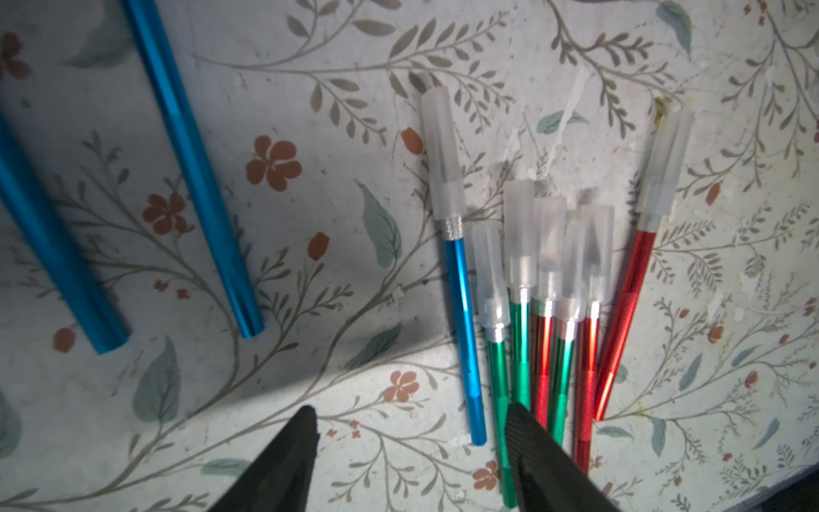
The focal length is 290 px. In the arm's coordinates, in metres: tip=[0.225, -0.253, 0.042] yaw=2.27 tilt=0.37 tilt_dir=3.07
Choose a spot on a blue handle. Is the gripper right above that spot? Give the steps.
Blue handle: at (456, 253)
Going straight down, the gripper lands at: (392, 370)
Gap right in the picture ~ 0.024 m
Gap up in the picture ~ 0.048 m
Picture right, in the arm's axes = (cos(yaw), sin(yaw)) = (cos(2.27), sin(2.27)) = (-0.644, 0.765)
Picture up, in the arm's axes = (-sin(yaw), cos(yaw)) = (-0.765, -0.644)
Move = gap right * picture right + gap up * picture up = 0.024 * (-0.644, 0.765) + 0.048 * (-0.765, -0.644) = (-0.052, -0.013) m
Goal = tip + move = (0.225, -0.253) + (-0.052, -0.013) = (0.173, -0.266) m
Length of the move = sqrt((-0.052)**2 + (-0.013)**2) = 0.054 m
Lined up (within 0.02 m)? 0.054 >= 0.02, so no
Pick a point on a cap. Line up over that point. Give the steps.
Cap: at (436, 112)
Going straight down, the gripper lands at: (392, 370)
Gap right in the picture ~ 0.016 m
Gap up in the picture ~ 0.094 m
Picture right, in the arm's axes = (cos(yaw), sin(yaw)) = (cos(2.27), sin(2.27)) = (-0.644, 0.765)
Picture up, in the arm's axes = (-sin(yaw), cos(yaw)) = (-0.765, -0.644)
Move = gap right * picture right + gap up * picture up = 0.016 * (-0.644, 0.765) + 0.094 * (-0.765, -0.644) = (-0.082, -0.048) m
Goal = tip + move = (0.225, -0.253) + (-0.082, -0.048) = (0.143, -0.301) m
Length of the move = sqrt((-0.082)**2 + (-0.048)**2) = 0.095 m
Already lined up (within 0.02 m)? 0.095 >= 0.02, so no
